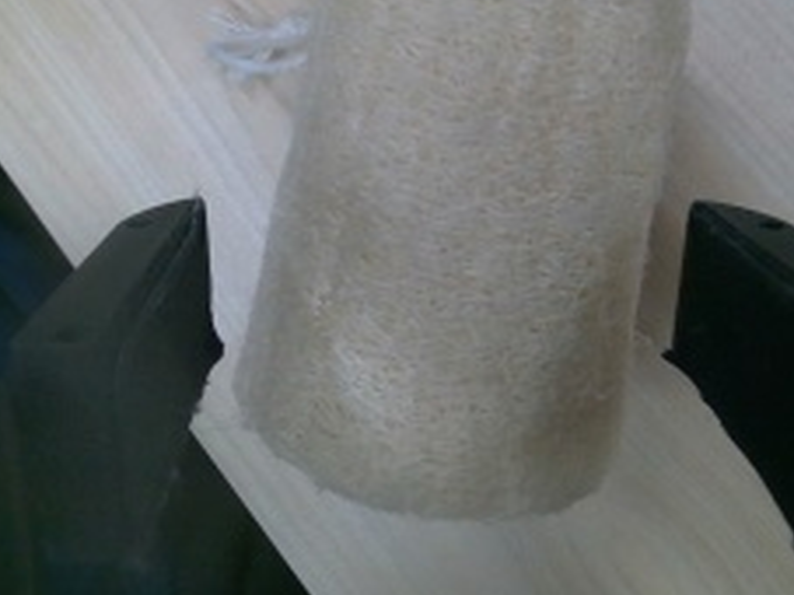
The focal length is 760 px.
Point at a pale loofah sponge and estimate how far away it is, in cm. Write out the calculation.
Location: (431, 369)
Opposite edges: (282, 189), (640, 254)
Apparent size = sqrt((640 - 282)**2 + (254 - 189)**2) = 364 px
Real size ~ 5.3 cm
Distance from the camera = focal length * real size / apparent size = 760 * 5.3 / 364 = 11.1 cm
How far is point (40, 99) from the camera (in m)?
0.20
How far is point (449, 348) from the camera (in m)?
0.10
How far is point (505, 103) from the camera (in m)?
0.10
